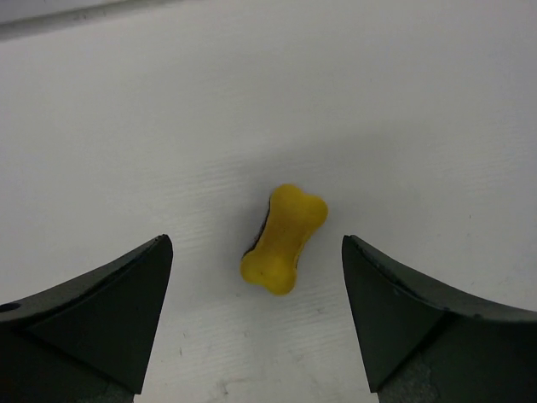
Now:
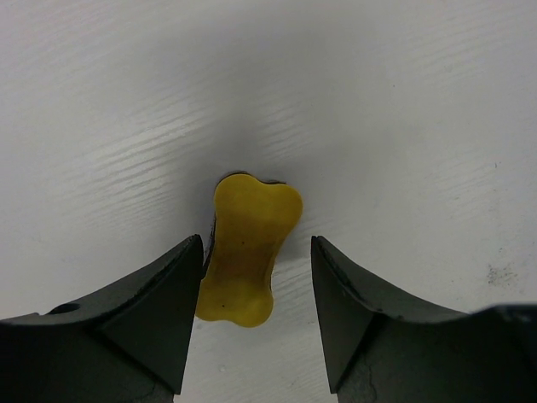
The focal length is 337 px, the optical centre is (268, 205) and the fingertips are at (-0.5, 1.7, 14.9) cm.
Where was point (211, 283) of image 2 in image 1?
[258, 255]
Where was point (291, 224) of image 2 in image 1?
[318, 224]
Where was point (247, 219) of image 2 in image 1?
[290, 215]
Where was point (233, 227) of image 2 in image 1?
[279, 218]
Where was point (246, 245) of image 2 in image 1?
[286, 233]
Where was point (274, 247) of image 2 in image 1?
[303, 238]
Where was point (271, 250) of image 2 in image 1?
[301, 240]
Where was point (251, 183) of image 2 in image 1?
[297, 192]
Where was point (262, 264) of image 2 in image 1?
[294, 248]
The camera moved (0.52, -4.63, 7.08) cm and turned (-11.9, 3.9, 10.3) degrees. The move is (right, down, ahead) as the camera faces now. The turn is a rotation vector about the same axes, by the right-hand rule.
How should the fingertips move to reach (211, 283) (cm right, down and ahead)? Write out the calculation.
In image 1: (258, 255)
Lens distortion: small
Corrected for the turn = (258, 255) rotated by (11.9, -3.9, -10.3) degrees = (238, 188)
Shift in y = 188 - 283 = -95 px
Pixels from centre = 188 - 205 = -17 px
Depth = (focal length × move down - pixels from centre × move ahead) / shift = (337 × (-4.63) - (-17) × 7.08) / (-95) = (-1560.31 - (-120.36)) / (-95) = -1439.95 / (-95) = 15.2 cm
Right of the camera = (x - centre x) × depth / focal length = (211 - 268) × 15.2 / 337 = -2.6 cm
Down from the camera = (y - centre y) × depth / focal length = (283 - 205) × 15.2 / 337 = 3.5 cm
From the fingertips = (right, down, depth) - fingertips = (-2.6, 3.5, 15.2) - (-0.5, 1.7, 14.9) = (-2.1, 1.8, 0.3) cm
Between the fingers? maybe
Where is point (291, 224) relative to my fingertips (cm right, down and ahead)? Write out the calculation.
In image 1: (318, 224)
Lens distortion: small
Corrected for the turn = (318, 224) rotated by (11.9, -3.9, -10.3) degrees = (292, 147)
Shift in y = 147 - 224 = -77 px
Pixels from centre = 147 - 205 = -58 px
Depth = (focal length × move down - pixels from centre × move ahead) / shift = (337 × (-4.63) - (-58) × 7.08) / (-77) = (-1560.31 - (-410.64)) / (-77) = -1149.67 / (-77) = 14.9 cm
Right of the camera = (x - centre x) × depth / focal length = (291 - 268) × 14.9 / 337 = 1.0 cm
Down from the camera = (y - centre y) × depth / focal length = (224 - 205) × 14.9 / 337 = 0.8 cm
From the fingertips = (right, down, depth) - fingertips = (1.0, 0.8, 14.9) - (-0.5, 1.7, 14.9) = (1.5, -0.9, 0.0) cm
Between the fingers? maybe
